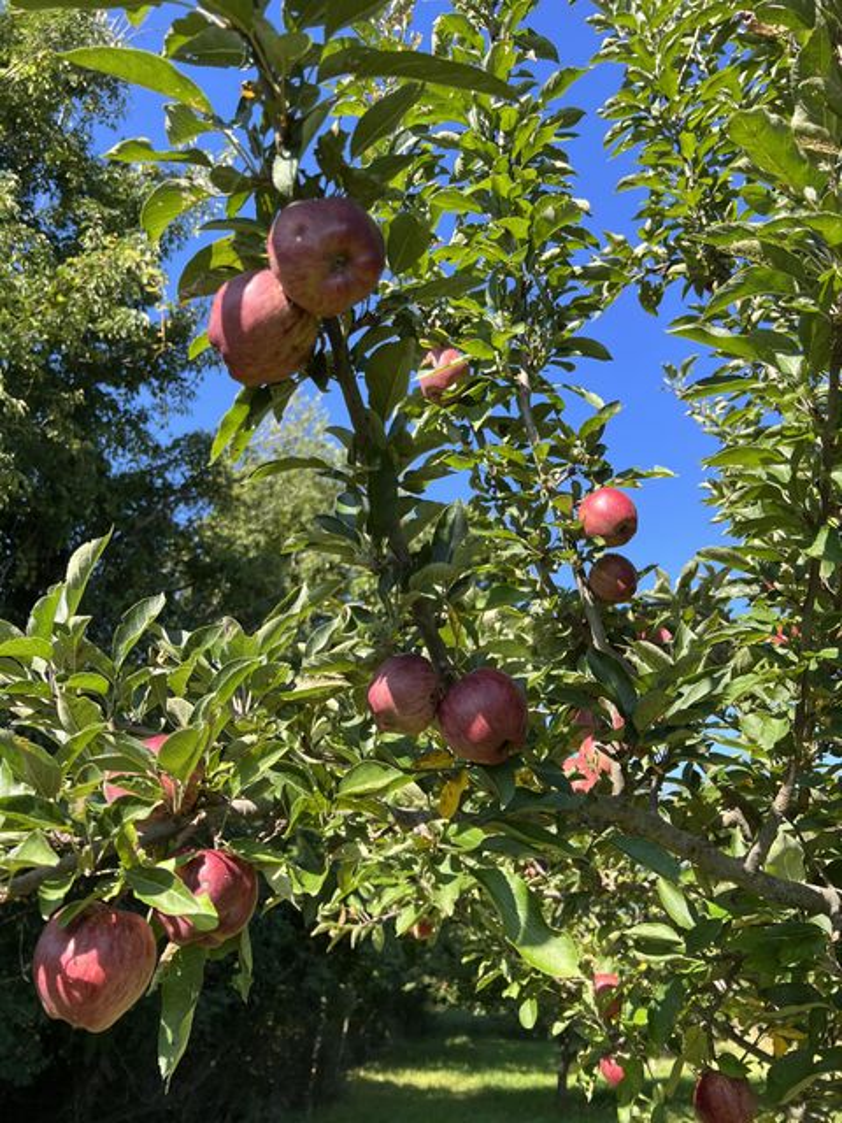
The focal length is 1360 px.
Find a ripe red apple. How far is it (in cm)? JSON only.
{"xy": [93, 965], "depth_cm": 78.8}
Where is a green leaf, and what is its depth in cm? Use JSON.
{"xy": [414, 69], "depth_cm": 75.0}
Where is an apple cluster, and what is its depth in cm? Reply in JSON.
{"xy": [123, 939], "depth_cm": 80.1}
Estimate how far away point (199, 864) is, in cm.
82.8
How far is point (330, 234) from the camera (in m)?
0.743
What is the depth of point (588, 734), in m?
1.156
